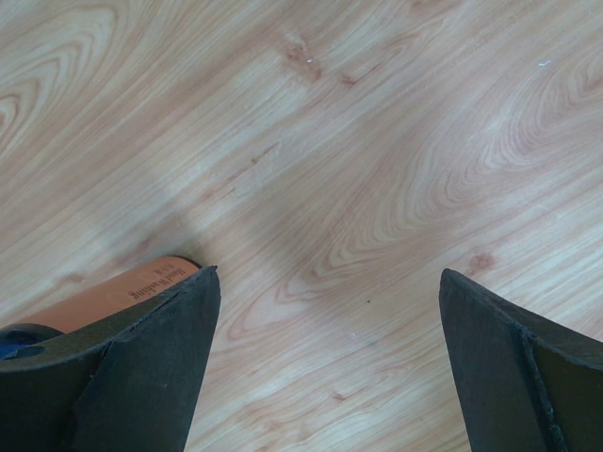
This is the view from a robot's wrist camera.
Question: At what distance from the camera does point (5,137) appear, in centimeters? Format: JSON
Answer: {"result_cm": 28.2}

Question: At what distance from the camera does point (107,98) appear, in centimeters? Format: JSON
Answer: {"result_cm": 27.0}

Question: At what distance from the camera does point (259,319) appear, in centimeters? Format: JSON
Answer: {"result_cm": 27.6}

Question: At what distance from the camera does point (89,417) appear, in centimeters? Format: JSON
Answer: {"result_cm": 7.1}

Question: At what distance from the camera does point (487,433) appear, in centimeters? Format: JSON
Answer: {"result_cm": 10.0}

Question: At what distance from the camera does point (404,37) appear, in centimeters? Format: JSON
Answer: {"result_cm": 24.2}

